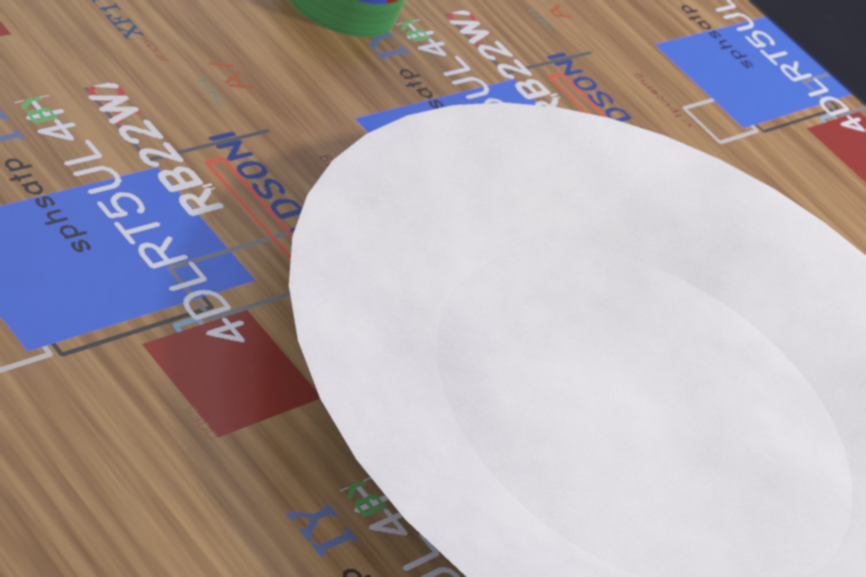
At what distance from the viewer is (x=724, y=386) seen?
1.990 feet

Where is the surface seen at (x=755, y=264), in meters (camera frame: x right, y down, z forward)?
(0.110, -0.008, 0.650)

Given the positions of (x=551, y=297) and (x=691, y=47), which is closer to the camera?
(x=551, y=297)

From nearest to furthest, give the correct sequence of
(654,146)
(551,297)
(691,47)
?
1. (551,297)
2. (654,146)
3. (691,47)

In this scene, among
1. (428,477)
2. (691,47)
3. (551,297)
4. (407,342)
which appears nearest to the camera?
(428,477)

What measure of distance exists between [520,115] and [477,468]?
154 millimetres

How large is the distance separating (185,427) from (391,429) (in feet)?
0.183

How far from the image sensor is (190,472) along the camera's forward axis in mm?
501

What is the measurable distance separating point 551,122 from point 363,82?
67mm

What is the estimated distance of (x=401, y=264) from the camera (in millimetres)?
580

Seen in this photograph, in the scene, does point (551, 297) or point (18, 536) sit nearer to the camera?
point (18, 536)

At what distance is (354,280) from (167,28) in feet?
0.437

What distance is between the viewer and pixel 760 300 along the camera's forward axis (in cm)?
64.2

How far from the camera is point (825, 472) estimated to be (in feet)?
1.951

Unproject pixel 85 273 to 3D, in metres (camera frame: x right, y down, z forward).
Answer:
(-0.098, -0.004, 0.539)

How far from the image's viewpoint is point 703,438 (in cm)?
58.4

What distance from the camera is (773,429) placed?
60.0cm

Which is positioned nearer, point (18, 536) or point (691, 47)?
point (18, 536)

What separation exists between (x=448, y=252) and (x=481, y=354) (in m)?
0.041

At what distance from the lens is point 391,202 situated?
1.941 ft

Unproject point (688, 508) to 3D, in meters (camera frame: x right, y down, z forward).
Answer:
(0.075, 0.064, 0.559)

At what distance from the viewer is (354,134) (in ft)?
2.083

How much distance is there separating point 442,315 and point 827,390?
136mm
